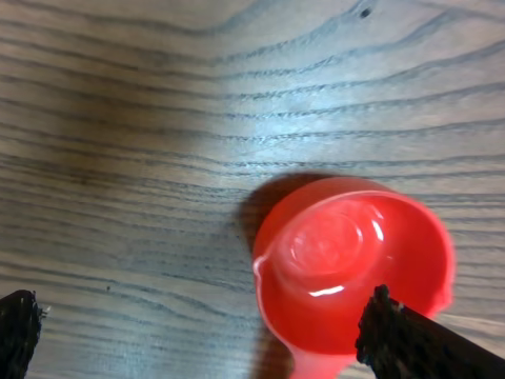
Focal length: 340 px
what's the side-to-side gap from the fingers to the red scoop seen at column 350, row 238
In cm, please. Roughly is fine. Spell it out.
six centimetres right

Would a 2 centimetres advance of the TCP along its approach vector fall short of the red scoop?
yes

